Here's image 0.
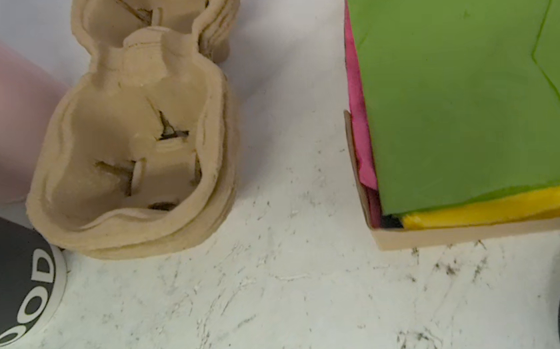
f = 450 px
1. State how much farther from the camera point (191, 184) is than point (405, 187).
0.063 meters
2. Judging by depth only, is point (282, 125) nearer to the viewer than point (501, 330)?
nope
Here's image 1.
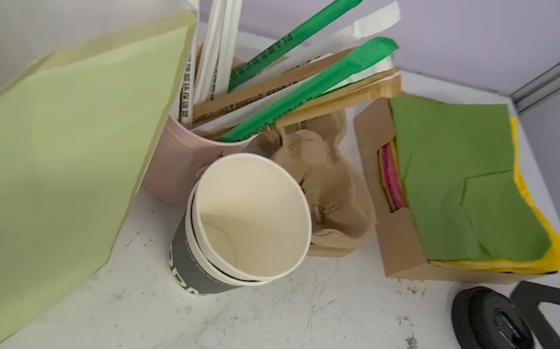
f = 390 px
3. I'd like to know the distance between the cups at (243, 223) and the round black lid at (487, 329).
0.311 meters
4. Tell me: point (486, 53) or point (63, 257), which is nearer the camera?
point (63, 257)
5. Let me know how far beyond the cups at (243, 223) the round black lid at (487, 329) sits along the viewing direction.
0.132 meters
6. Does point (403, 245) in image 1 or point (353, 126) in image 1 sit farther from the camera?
point (353, 126) in image 1
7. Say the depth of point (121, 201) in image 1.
0.200 meters
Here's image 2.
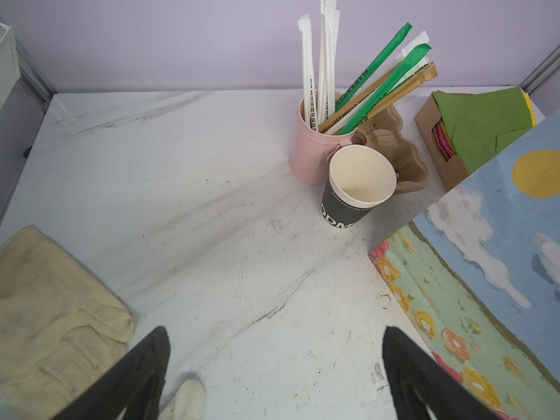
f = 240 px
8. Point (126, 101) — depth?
0.476 meters
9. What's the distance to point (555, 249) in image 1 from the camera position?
0.541 meters
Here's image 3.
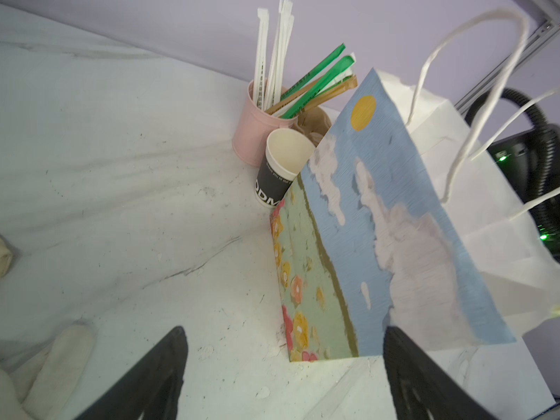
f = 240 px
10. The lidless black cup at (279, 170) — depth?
0.337 meters
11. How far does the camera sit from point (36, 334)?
0.248 meters
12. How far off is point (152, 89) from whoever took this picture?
0.453 meters
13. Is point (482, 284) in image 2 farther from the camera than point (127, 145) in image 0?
nope
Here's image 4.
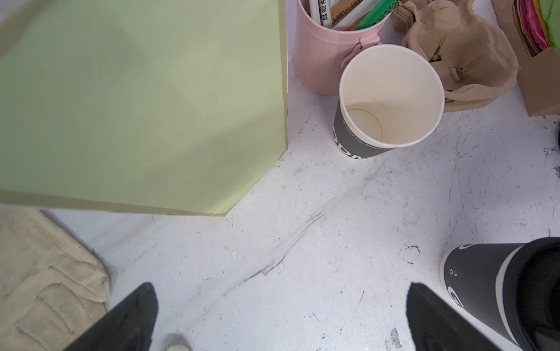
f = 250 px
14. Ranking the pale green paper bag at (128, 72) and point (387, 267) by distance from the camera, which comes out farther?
point (387, 267)
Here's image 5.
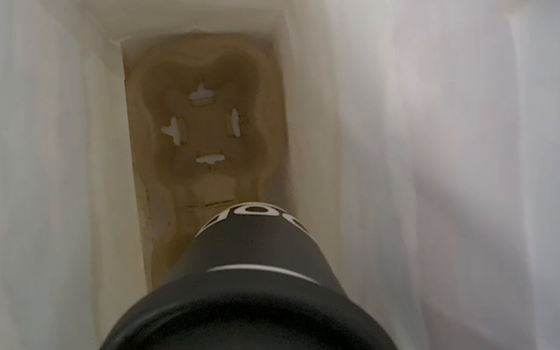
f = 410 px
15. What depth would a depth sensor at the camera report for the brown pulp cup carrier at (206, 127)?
0.315 meters
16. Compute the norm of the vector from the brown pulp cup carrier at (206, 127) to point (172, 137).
0.027 meters
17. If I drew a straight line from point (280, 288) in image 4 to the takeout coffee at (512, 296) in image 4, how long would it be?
0.203 meters
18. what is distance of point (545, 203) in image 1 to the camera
0.704 meters
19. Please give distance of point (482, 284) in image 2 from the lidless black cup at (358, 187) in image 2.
0.208 meters
